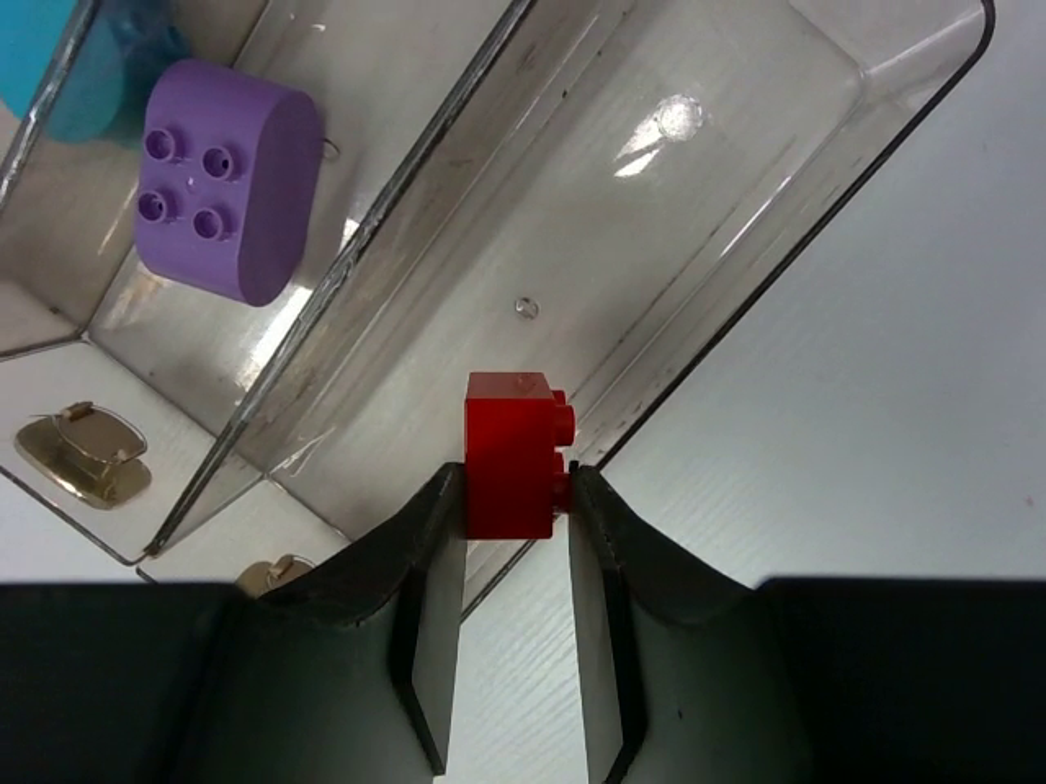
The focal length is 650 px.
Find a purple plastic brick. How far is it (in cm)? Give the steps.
Location: (234, 139)
Opposite edges: (205, 287), (245, 75)
Size in pixels = sqrt((245 - 205)^2 + (287 - 75)^2) = 216 px
Real size ≈ 5.8 cm
Distance from the camera = focal length * real size / size in pixels = 650 * 5.8 / 216 = 17.5 cm
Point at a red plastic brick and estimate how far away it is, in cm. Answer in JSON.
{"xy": [517, 417], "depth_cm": 13.6}
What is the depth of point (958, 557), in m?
0.208
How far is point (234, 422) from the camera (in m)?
0.164
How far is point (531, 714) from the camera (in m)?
0.245
